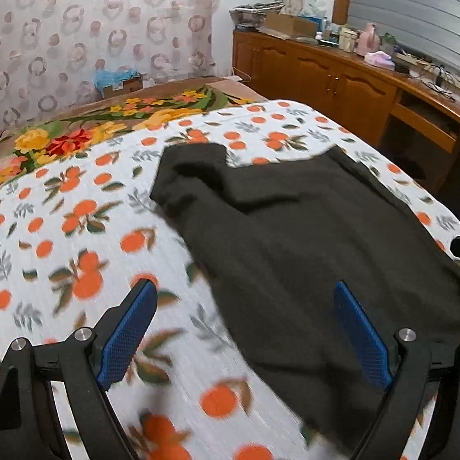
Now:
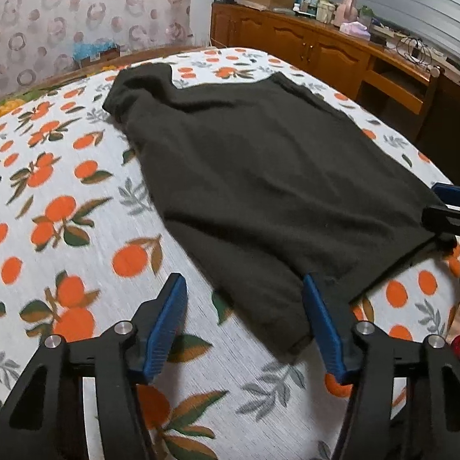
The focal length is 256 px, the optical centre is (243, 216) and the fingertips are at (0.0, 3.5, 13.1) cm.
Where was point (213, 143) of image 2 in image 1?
[289, 263]
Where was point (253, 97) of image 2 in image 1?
[315, 184]
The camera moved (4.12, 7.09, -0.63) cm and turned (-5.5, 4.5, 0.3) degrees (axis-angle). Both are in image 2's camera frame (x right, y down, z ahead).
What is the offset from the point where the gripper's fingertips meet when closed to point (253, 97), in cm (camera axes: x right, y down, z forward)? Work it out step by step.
Match in image 1: (315, 184)
Lens distortion: too large to triangulate
Estimated depth ≈ 24.0 cm
Right of the camera ≈ 1.0 cm
Down from the camera ≈ -12.2 cm
Offset = (right, down, depth) − fingertips = (1.0, -12.2, 24.0) − (0.0, 3.5, 13.1) = (1.0, -15.7, 10.9) cm
Between the fingers? no
